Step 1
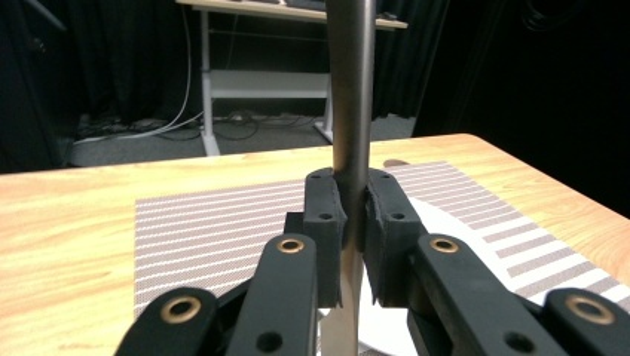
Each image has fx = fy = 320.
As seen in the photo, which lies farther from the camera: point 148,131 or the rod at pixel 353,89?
Point 148,131.
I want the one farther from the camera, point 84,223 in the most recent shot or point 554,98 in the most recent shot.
Point 554,98 in the most recent shot.
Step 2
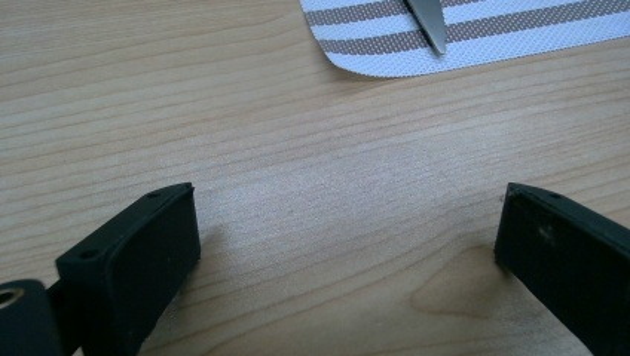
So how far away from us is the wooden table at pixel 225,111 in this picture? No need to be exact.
12 cm.
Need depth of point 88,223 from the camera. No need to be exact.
10 cm.
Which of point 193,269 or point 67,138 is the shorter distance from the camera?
Point 193,269.
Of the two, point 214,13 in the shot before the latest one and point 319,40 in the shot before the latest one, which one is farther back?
Point 319,40 in the shot before the latest one.
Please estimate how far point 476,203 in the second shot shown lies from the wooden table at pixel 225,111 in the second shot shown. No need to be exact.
10 cm.
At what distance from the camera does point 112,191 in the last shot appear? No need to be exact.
11 cm.
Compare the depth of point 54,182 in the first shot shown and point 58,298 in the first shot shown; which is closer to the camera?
Point 58,298 in the first shot shown.
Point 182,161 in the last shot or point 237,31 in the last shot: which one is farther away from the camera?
Point 237,31 in the last shot.
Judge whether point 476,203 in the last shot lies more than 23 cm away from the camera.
No.
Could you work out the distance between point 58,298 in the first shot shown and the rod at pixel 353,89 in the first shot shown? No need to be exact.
28 cm.
